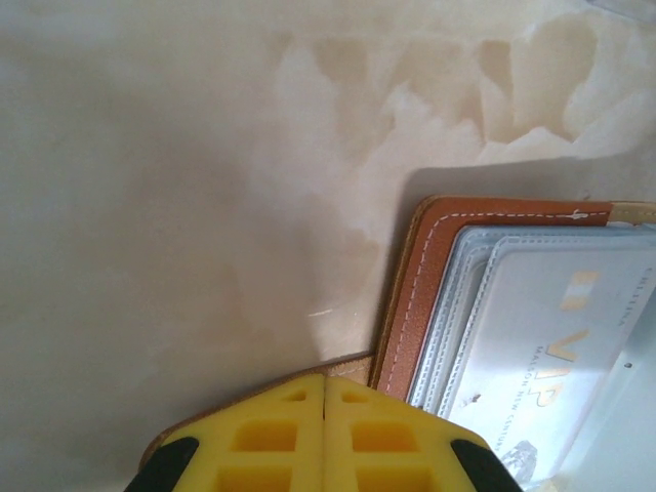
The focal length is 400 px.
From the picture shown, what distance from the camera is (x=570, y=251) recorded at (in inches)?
3.81

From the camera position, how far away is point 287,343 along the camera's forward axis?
0.085 m

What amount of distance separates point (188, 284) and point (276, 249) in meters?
0.017

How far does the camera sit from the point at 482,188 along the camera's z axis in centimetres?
9.5

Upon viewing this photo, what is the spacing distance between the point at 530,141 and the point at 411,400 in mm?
71

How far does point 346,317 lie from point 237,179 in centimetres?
4.1

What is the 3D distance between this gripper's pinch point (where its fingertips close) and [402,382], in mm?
20

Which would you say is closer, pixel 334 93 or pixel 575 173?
pixel 334 93

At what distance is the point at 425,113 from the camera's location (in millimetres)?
78

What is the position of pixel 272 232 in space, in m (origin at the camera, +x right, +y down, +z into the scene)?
(-0.009, -0.003, 0.072)

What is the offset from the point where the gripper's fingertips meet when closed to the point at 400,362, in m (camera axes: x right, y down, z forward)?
(0.018, -0.007, 0.003)

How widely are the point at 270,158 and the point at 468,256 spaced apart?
0.159ft

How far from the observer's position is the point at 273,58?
0.198 ft

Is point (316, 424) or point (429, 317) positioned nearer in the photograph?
point (316, 424)

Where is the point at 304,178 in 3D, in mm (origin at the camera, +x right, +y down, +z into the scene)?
(-3, -12, 71)

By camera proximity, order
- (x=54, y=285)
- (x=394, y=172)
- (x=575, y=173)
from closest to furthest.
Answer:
(x=54, y=285) < (x=394, y=172) < (x=575, y=173)

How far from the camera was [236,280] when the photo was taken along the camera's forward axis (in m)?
0.073

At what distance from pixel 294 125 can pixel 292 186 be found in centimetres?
1.0

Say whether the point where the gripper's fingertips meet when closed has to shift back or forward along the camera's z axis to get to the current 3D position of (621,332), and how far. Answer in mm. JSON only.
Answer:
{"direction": "forward", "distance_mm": 25}

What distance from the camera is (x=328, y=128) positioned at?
0.069 metres

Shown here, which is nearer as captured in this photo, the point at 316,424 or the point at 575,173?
the point at 316,424

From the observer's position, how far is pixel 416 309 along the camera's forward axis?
92 mm

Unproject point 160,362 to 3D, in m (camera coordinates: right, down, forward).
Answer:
(-0.029, 0.020, 0.072)

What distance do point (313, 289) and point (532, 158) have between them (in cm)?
6.5

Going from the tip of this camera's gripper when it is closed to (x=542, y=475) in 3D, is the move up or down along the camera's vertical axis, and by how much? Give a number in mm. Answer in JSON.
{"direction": "down", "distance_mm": 47}

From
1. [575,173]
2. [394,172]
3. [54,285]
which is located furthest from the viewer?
[575,173]

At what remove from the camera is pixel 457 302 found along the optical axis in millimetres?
93
